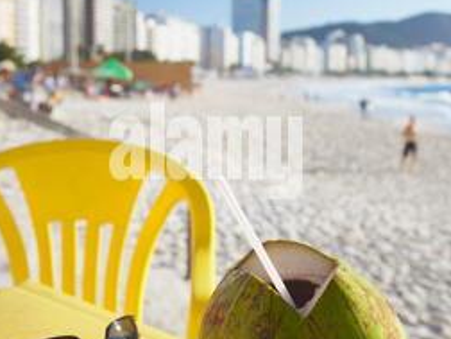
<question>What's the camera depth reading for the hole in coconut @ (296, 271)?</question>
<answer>55.4 cm</answer>
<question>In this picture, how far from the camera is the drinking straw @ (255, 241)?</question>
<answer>50.6 cm</answer>
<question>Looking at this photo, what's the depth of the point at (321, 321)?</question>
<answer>49.7 cm</answer>
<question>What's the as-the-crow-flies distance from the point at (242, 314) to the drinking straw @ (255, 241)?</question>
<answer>5.4 cm</answer>
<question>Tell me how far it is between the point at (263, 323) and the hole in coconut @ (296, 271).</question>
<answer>6.6 cm</answer>
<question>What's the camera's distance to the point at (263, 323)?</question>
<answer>50.2 cm</answer>
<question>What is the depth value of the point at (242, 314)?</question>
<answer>51.3 cm</answer>
